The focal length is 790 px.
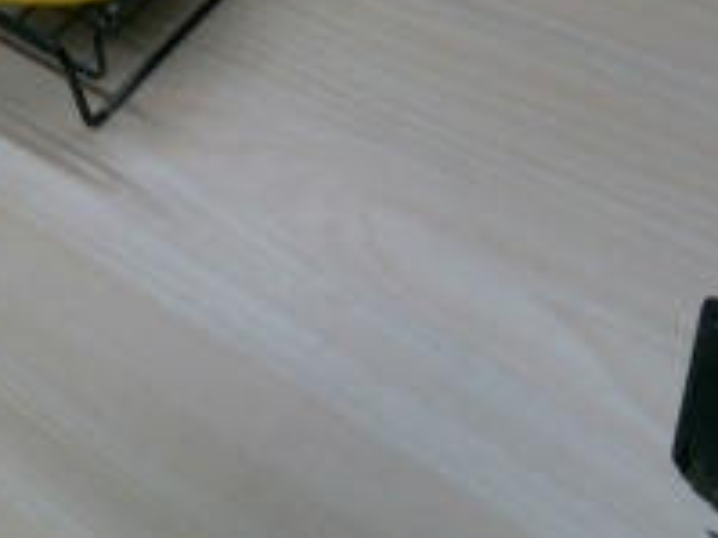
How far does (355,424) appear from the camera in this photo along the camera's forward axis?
246 mm

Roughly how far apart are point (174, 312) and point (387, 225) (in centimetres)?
8.1

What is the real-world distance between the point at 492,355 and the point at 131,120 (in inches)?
6.36

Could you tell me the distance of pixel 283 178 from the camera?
29.0 cm

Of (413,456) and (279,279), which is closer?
(413,456)

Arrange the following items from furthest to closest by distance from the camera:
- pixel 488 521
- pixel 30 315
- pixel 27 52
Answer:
1. pixel 27 52
2. pixel 30 315
3. pixel 488 521

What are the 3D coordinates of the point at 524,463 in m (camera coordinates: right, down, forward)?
(0.048, 0.058, 0.244)

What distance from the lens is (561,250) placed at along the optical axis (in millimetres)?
281

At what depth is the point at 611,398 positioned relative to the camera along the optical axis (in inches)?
10.07

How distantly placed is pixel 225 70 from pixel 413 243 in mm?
108

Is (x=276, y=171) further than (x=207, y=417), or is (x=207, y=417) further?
(x=276, y=171)

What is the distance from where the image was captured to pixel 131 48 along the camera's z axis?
0.318 meters

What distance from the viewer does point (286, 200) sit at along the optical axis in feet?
0.936

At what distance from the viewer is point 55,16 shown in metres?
0.325

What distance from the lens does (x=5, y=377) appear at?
0.805 ft

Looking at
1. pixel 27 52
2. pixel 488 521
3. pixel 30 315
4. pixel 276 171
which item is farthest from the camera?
pixel 27 52

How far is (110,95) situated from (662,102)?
21.2 cm

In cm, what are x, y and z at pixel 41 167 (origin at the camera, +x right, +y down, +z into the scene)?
(-12.2, -3.9, 28.7)

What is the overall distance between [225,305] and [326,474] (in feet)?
0.217

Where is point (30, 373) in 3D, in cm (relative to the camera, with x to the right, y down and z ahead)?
(-10.9, 3.5, 24.7)

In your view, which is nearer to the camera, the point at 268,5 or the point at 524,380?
the point at 524,380

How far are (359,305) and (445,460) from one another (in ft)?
0.188

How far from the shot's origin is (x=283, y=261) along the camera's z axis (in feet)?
0.894
